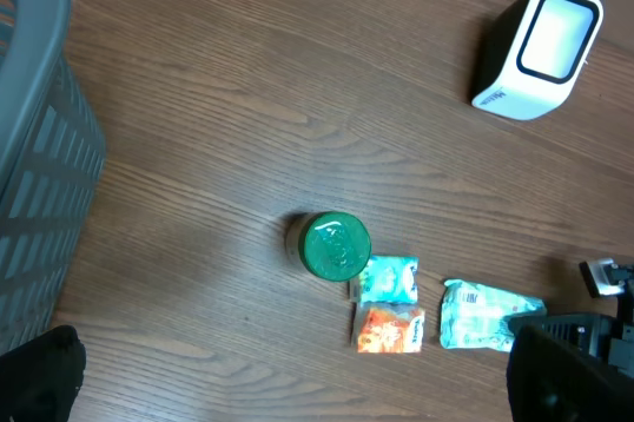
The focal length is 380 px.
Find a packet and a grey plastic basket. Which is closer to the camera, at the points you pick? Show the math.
Packet: at (388, 334), depth ≈ 40.9 cm
Grey plastic basket: at (0, 153), depth ≈ 13.3 cm
Comparison: 13.3 < 40.9
Answer: grey plastic basket
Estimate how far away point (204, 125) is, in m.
0.422
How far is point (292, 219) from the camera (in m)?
0.434
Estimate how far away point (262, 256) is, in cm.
42.7
